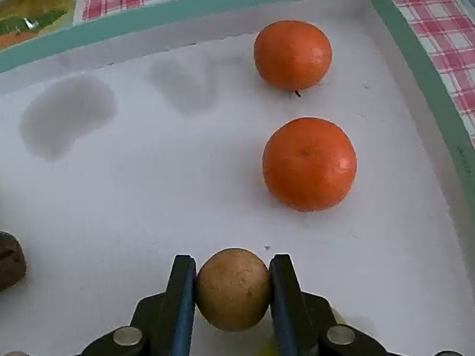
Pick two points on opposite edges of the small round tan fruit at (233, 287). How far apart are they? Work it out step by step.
Actual size ≈ 2.6 cm
Opposite edges: (233, 248), (233, 332)
Apparent size = 332 - 248 = 84 px
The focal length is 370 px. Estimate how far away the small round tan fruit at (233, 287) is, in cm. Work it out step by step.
Depth = focal length · actual size / apparent size = 370 · 2.6 / 84 = 11.5 cm
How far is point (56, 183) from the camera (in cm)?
16.3
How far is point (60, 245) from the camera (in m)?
0.150
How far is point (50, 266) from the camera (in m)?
0.147
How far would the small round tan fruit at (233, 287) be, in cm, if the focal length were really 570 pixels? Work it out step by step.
Depth = focal length · actual size / apparent size = 570 · 2.6 / 84 = 17.6 cm
